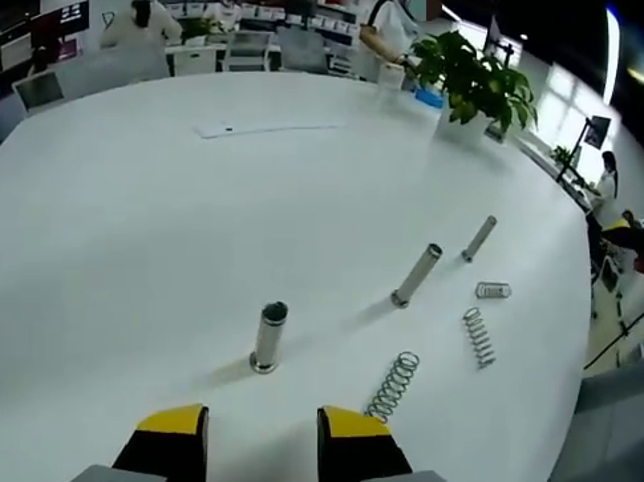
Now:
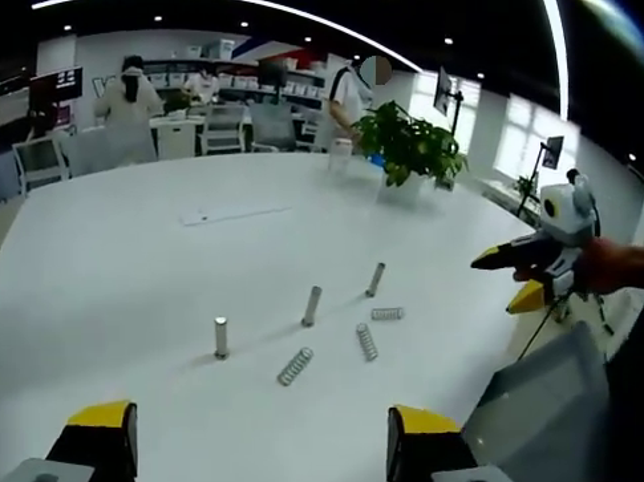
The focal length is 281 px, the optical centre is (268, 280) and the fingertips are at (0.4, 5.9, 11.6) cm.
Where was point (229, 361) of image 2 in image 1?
[278, 372]
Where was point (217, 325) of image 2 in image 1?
[266, 320]
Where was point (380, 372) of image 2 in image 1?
[496, 388]
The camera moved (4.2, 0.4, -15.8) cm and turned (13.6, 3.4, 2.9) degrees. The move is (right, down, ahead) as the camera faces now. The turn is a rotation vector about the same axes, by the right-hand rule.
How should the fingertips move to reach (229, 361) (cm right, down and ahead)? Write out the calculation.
Same point in image 1: (278, 372)
Lens distortion: small
Corrected for the turn = (278, 372) rotated by (-13.6, -3.4, -2.9) degrees = (268, 453)
Disparity in y = 453 − 361 = 92 px
Pixels from centre = 453 − 280 = 173 px
Depth = (focal length × move down − pixels from centre × move ahead) / disparity = (281 × 0.4 − 173 × (-15.8)) / 92 = (112.4 − (-2733.4)) / 92 = 2845.8 / 92 = 30.9 cm
Right of the camera ≈ -4.4 cm
Down from the camera ≈ 9.2 cm
From the fingertips = (right, down, depth) − fingertips = (-4.4, 9.2, 30.9) − (0.4, 5.9, 11.6) = (-4.8, 3.3, 19.3) cm
Between the fingers? no
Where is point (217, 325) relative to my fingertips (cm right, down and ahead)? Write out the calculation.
Same point in image 1: (266, 320)
Lens distortion: small
Corrected for the turn = (266, 320) rotated by (-13.6, -3.4, -2.9) degrees = (252, 392)
Disparity in y = 392 − 325 = 67 px
Pixels from centre = 392 − 280 = 112 px
Depth = (focal length × move down − pixels from centre × move ahead) / disparity = (281 × 0.4 − 112 × (-15.8)) / 67 = (112.4 − (-1769.6)) / 67 = 1882 / 67 = 28.1 cm
Right of the camera = (x − centre x) × depth / focal length = (217 − 268) × 28.1 / 281 = -5.1 cm
Down from the camera = (y − centre y) × depth / focal length = (325 − 280) × 28.1 / 281 = 4.5 cm
From the fingertips = (right, down, depth) − fingertips = (-5.1, 4.5, 28.1) − (0.4, 5.9, 11.6) = (-5.5, -1.4, 16.5) cm
Between the fingers? no
